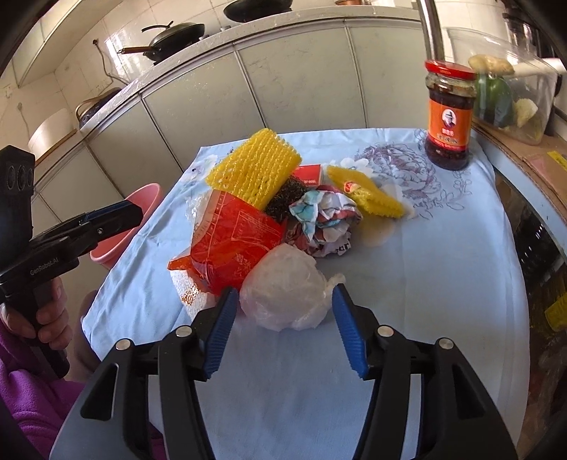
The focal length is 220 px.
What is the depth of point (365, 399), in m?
0.106
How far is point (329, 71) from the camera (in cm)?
61.0
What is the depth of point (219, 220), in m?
0.157
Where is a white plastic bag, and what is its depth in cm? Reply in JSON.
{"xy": [287, 290], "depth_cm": 12.8}
